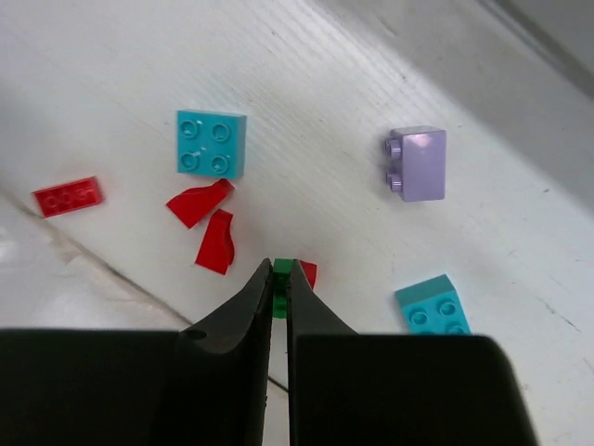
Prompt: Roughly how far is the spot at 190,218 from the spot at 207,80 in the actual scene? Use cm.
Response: approx 7.4 cm

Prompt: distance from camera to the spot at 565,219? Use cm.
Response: Looks like 19.9 cm.

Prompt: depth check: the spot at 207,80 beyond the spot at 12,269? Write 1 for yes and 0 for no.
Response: 0

